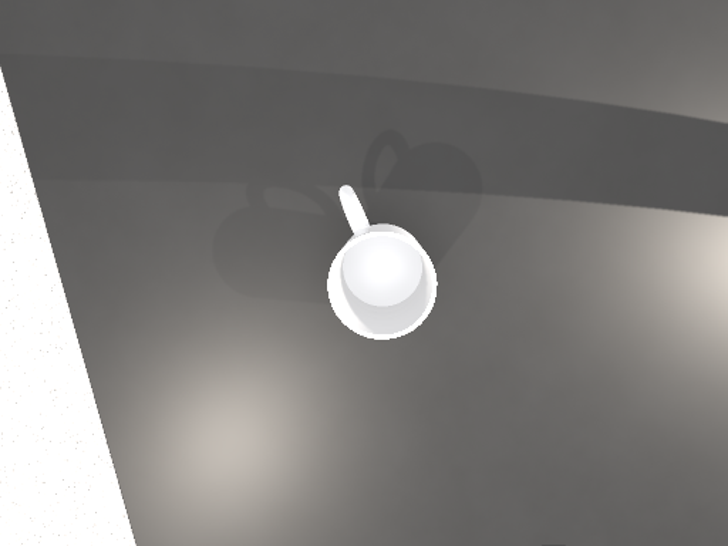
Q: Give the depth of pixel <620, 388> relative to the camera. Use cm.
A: 50.7 cm
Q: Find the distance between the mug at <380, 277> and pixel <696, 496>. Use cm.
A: 33.9 cm
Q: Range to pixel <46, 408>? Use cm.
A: 121.6 cm
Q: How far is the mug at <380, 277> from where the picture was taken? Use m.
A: 0.497 m
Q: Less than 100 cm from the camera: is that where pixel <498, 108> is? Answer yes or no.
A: yes
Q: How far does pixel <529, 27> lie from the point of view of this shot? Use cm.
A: 47.1 cm
